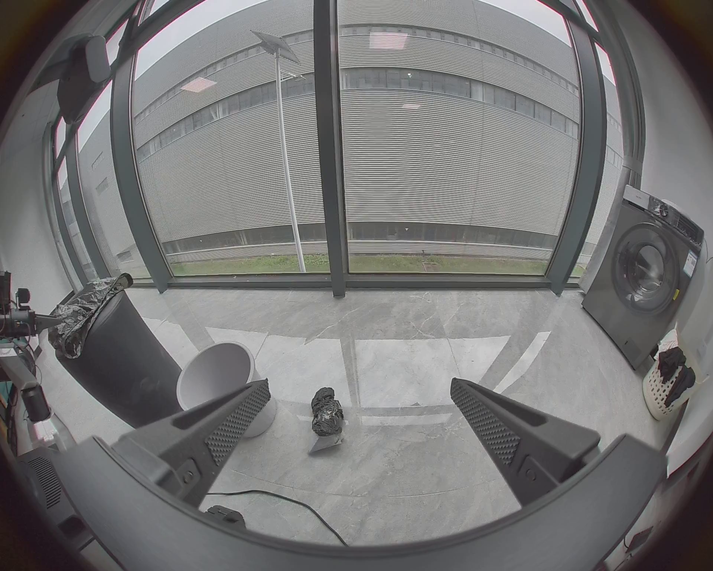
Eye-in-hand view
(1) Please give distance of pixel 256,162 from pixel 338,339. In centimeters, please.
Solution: Straight line: 95.3 centimeters.
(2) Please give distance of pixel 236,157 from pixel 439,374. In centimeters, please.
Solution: Straight line: 135.4 centimeters.
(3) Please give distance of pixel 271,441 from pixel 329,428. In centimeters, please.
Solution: Straight line: 20.3 centimeters.
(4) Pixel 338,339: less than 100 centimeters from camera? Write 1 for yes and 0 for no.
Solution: 1
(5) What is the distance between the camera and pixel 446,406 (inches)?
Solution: Depth: 20.3 inches.
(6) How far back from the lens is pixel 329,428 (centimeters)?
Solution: Looks like 43.8 centimeters.
